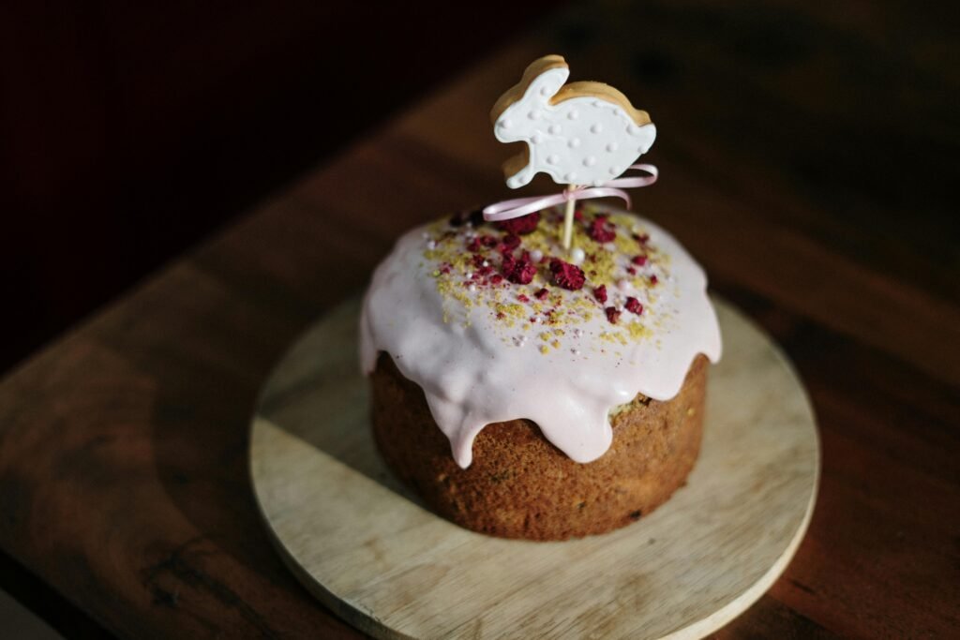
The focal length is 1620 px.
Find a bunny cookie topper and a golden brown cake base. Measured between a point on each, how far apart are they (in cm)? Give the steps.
Bunny cookie topper: at (569, 141), depth ~ 59.7 cm
Golden brown cake base: at (537, 467), depth ~ 61.2 cm
Difference in the image plane ~ 12.2 cm
Depth difference = 61.2 - 59.7 = 1.5 cm
Straight-line distance = sqrt(difference in the image plane**2 + depth difference**2) = sqrt(12.2**2 + 1.5**2) = 12.3 cm
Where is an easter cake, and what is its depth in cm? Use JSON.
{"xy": [545, 340], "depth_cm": 60.2}
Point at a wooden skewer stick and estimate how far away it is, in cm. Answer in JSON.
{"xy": [568, 217], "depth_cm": 62.9}
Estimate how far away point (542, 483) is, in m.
0.62
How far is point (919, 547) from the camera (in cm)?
63.2
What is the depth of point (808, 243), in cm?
77.8
